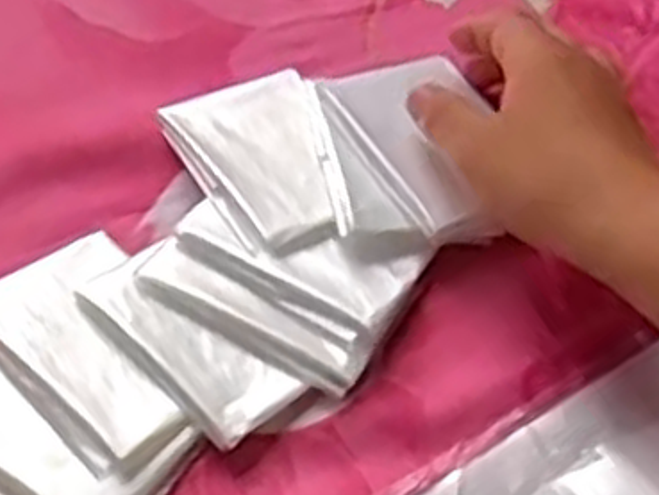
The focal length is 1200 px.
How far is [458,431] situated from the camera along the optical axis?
41.5 centimetres

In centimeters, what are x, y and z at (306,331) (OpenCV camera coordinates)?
(-0.8, 3.0, 42.8)

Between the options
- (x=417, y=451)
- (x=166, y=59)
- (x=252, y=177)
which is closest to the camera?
(x=417, y=451)

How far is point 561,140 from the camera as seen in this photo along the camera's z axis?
1.324ft

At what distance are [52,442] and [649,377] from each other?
0.210m

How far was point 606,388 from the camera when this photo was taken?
1.377 feet

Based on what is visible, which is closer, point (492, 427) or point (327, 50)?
point (492, 427)

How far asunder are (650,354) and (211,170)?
0.584ft

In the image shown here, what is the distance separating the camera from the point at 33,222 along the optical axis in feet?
1.556

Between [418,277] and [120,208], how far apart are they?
0.122m

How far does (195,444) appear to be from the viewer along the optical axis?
0.415m

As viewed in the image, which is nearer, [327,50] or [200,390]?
[200,390]

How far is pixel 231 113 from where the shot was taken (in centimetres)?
47.4

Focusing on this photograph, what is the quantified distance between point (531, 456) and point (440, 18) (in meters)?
0.212

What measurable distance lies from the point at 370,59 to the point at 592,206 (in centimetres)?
15.9

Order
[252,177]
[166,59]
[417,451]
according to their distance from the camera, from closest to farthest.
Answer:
[417,451], [252,177], [166,59]

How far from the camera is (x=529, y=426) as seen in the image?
41.4 cm

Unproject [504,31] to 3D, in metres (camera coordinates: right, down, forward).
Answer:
(0.065, -0.080, 0.452)

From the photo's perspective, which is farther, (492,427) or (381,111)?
(381,111)

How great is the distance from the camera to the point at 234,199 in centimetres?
45.3

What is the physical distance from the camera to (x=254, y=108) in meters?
0.476

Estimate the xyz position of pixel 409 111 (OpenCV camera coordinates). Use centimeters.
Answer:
(3.1, -5.2, 46.5)

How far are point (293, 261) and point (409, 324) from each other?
0.049 meters
